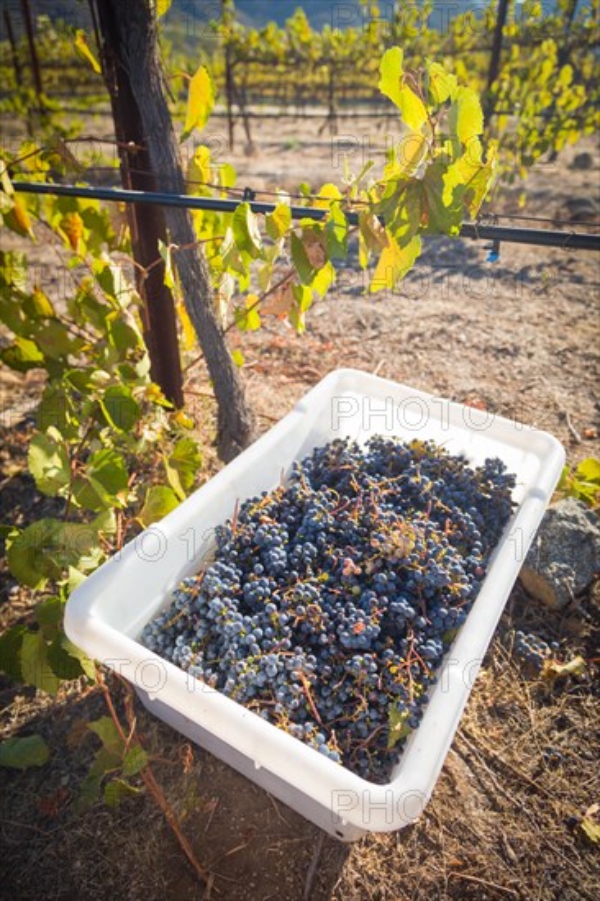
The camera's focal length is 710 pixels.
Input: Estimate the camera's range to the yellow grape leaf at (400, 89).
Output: Roughly 77 cm.
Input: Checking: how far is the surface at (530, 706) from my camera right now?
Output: Roughly 107 cm.
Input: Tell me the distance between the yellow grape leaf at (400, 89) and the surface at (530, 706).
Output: Roughly 87 cm.
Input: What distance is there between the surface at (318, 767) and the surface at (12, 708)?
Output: Roughly 57 cm.
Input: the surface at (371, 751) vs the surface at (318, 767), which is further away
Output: The surface at (371, 751).
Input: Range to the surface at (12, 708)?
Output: Roughly 106 cm.
